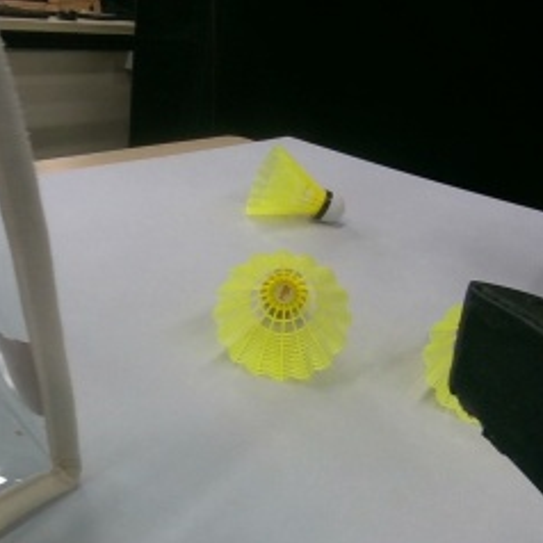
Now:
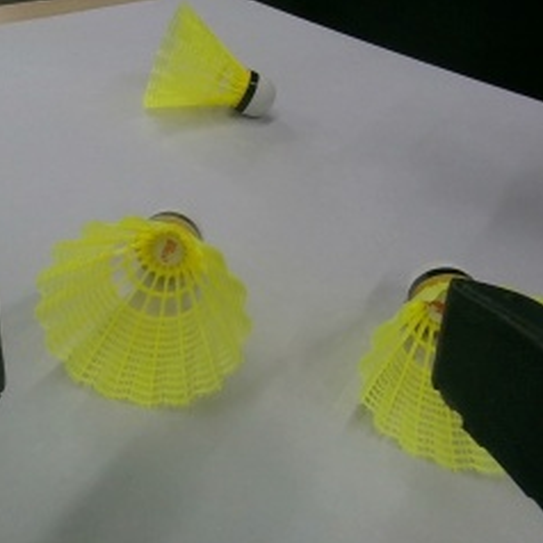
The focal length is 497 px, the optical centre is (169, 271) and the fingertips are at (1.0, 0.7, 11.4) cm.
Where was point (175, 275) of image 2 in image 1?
[289, 310]
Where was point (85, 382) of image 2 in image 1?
[239, 363]
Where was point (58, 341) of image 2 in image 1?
[224, 333]
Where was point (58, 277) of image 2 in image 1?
[227, 293]
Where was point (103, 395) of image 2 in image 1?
[251, 372]
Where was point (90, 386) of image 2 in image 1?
[242, 366]
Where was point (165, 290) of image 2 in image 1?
[283, 318]
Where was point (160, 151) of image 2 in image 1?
[262, 243]
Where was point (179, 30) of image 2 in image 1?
[272, 163]
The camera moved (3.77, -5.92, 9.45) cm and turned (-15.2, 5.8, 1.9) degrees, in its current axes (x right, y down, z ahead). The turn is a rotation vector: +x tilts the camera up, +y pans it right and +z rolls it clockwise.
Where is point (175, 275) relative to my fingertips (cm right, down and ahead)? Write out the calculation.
In image 1: (289, 310)
Lens distortion: small
With the camera's turn undone = (289, 310) rotated by (15.2, -5.8, -1.9) degrees = (237, 174)
Shift in y = 174 − 275 = -101 px
Pixels from centre = 174 − 271 = -97 px
Depth = (focal length × move down − pixels from centre × move ahead) / shift = (497 × (-5.92) − (-97) × 9.45) / (-101) = (-2942.24 − (-916.65)) / (-101) = -2025.59 / (-101) = 20.1 cm
Right of the camera = (x − centre x) × depth / focal length = (175 − 169) × 20.1 / 497 = 0.2 cm
Down from the camera = (y − centre y) × depth / focal length = (275 − 271) × 20.1 / 497 = 0.2 cm
Offset = (right, down, depth) − fingertips = (0.2, 0.2, 20.1) − (1.0, 0.7, 11.4) = (-0.8, -0.5, 8.7) cm
Between the fingers? no
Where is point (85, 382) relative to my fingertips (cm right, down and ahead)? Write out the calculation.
In image 1: (239, 363)
Lens distortion: small
With the camera's turn undone = (239, 363) rotated by (15.2, -5.8, -1.9) degrees = (188, 228)
Shift in y = 228 − 382 = -154 px
Pixels from centre = 228 − 271 = -43 px
Depth = (focal length × move down − pixels from centre × move ahead) / shift = (497 × (-5.92) − (-43) × 9.45) / (-154) = (-2942.24 − (-406.35)) / (-154) = -2535.89 / (-154) = 16.5 cm
Right of the camera = (x − centre x) × depth / focal length = (85 − 169) × 16.5 / 497 = -2.8 cm
Down from the camera = (y − centre y) × depth / focal length = (382 − 271) × 16.5 / 497 = 3.7 cm
Offset = (right, down, depth) − fingertips = (-2.8, 3.7, 16.5) − (1.0, 0.7, 11.4) = (-3.8, 3.0, 5.1) cm
Between the fingers? no
